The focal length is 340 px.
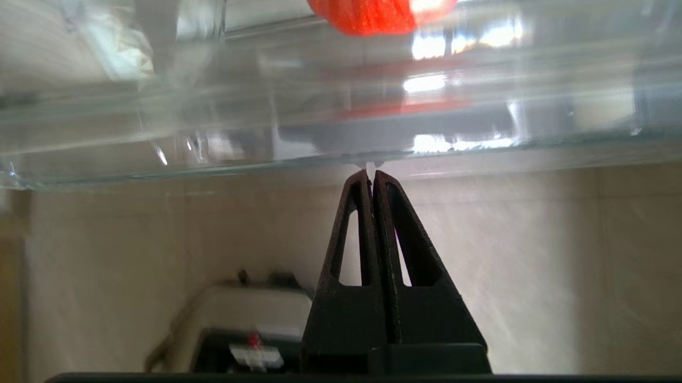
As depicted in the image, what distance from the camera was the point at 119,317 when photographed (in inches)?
45.37

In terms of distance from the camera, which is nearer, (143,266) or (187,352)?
(187,352)

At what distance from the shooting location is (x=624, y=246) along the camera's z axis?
2.992 feet

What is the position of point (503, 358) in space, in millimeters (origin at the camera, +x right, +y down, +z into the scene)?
(450, 459, 945)

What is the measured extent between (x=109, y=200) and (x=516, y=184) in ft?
4.262

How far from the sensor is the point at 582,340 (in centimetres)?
91.5

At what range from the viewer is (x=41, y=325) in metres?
1.207

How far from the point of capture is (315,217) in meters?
1.052

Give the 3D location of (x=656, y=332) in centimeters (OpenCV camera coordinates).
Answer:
(82.6, 36.4, 88.8)

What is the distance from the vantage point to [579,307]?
36.25 inches

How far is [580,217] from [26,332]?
1.850 meters

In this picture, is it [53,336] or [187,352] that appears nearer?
[187,352]

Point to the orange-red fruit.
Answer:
(381, 13)

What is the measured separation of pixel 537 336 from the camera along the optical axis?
933 millimetres

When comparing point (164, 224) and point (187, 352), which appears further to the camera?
point (164, 224)

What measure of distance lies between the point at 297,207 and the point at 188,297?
465 millimetres

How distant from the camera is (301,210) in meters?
1.060

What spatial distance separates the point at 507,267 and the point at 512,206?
0.566ft
